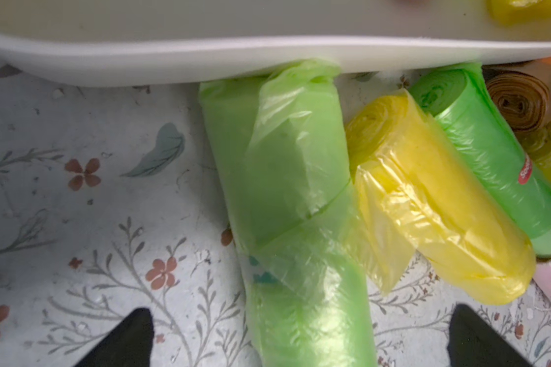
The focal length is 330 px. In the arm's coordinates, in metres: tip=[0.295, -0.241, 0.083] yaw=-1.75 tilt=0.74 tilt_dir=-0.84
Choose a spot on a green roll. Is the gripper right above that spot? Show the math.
Green roll: at (287, 172)
Going straight down, the gripper lands at: (251, 284)
Offset right in the picture ≈ 0.009 m
Offset up in the picture ≈ 0.040 m
Picture right, in the arm's axes = (cos(yaw), sin(yaw)) = (cos(-1.75), sin(-1.75)) = (-0.178, -0.984)
Picture up, in the arm's axes = (-sin(yaw), cos(yaw)) = (0.984, -0.178)
Move = offset right * picture right + offset up * picture up = 0.009 * (-0.178, -0.984) + 0.040 * (0.984, -0.178) = (0.038, -0.016) m
New position = tip + move = (0.295, -0.241) + (0.038, -0.016) = (0.333, -0.257) m
Length of the move = sqrt(0.038^2 + (-0.016)^2) = 0.041 m
Lined up (within 0.02 m)? 0.041 >= 0.02, so no
